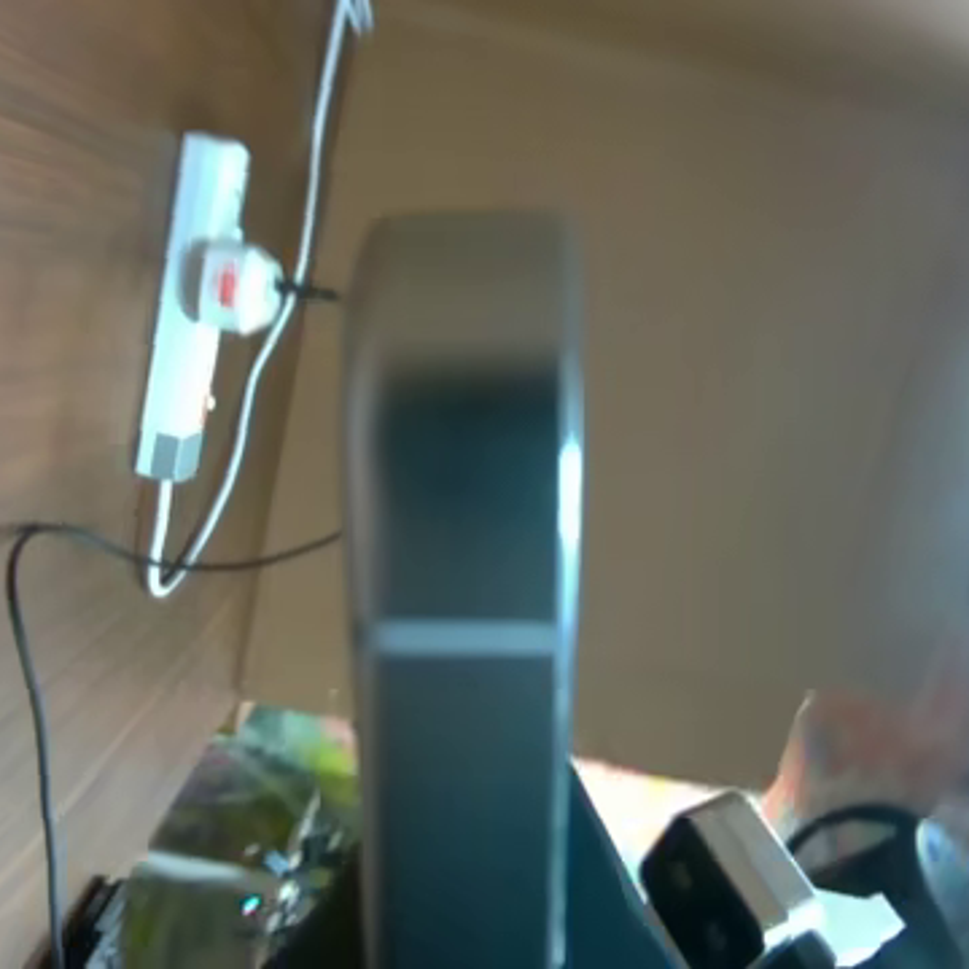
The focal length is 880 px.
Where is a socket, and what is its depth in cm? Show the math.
Pixel: (213, 162)
Opposite edges: (167, 480), (218, 137)
Apparent size = sqrt((218 - 167)^2 + (480 - 137)^2) = 347 px
Physical size: about 19.9 cm
Distance from the camera = focal length * physical size / apparent size = 880 * 19.9 / 347 = 50.5 cm
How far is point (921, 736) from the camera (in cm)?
271.2
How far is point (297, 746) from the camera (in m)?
2.571
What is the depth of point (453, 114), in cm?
84.4
